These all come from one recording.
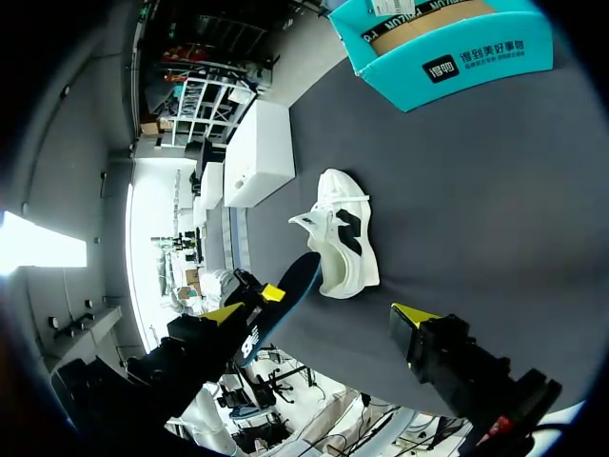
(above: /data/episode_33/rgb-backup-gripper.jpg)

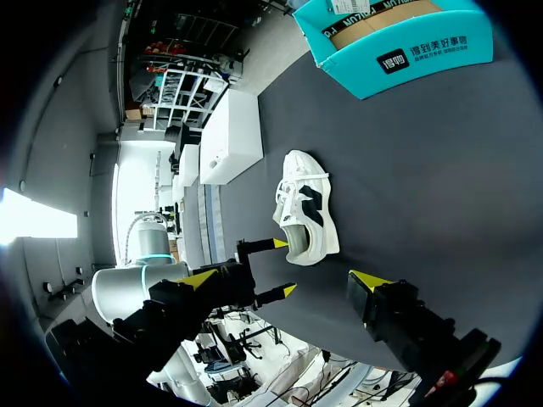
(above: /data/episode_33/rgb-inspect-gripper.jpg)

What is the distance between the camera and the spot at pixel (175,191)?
about 2.321 m
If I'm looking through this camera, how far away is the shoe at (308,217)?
about 0.376 m
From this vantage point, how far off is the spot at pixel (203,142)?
about 0.830 m
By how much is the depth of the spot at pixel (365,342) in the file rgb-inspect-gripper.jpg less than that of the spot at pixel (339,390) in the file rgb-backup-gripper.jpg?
1.269 m
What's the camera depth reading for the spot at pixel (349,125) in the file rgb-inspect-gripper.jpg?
about 0.363 m
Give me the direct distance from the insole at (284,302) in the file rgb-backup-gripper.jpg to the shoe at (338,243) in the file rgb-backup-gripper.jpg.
about 0.142 m
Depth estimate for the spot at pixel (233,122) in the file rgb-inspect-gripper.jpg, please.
about 0.558 m
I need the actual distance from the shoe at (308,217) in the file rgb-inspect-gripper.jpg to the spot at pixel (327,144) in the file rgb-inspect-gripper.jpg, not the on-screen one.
about 0.192 m
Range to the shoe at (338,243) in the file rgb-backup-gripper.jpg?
about 0.366 m
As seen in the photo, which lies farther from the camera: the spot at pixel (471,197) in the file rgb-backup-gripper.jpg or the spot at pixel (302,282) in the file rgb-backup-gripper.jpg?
the spot at pixel (302,282) in the file rgb-backup-gripper.jpg
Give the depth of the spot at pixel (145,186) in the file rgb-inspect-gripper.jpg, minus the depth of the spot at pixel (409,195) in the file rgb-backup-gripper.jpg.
3.146 m
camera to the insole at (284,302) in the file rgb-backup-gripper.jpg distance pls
about 0.329 m
